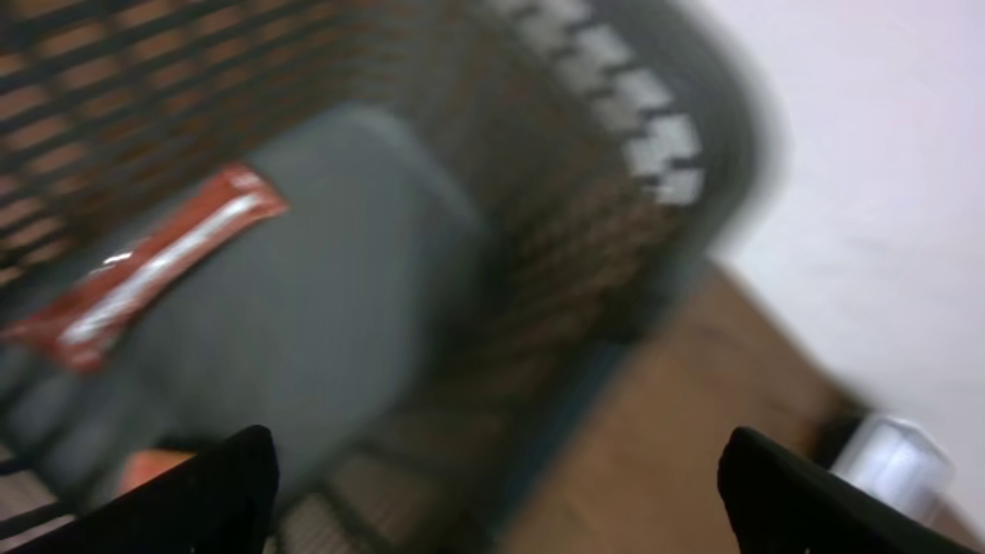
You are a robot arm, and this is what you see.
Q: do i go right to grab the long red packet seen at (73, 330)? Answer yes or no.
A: no
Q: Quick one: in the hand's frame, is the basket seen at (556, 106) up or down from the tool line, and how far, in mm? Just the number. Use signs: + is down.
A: -26
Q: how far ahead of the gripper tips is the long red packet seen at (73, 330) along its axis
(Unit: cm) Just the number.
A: 20.4
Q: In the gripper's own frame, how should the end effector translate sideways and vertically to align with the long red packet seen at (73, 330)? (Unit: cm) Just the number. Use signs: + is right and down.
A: [-27.7, 10.1]
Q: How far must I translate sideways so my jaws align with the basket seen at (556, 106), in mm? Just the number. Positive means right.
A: 41
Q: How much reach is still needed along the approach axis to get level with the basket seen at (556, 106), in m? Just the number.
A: 0.291
